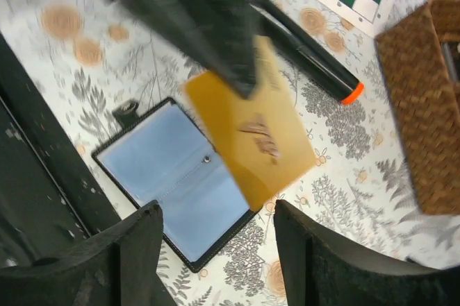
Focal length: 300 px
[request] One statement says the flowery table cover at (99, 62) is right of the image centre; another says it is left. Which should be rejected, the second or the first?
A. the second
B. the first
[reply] B
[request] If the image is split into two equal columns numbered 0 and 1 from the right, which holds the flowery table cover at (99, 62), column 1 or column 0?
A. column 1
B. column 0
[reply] A
